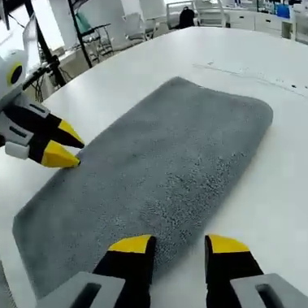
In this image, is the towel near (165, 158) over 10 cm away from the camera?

Yes

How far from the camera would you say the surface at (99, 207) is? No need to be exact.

The camera is 16 cm from the surface at (99, 207).

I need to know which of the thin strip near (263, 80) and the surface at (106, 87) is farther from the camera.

It's the surface at (106, 87).

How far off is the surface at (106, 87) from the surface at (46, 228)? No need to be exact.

~36 cm

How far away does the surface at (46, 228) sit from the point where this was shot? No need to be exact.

Maybe 16 cm.

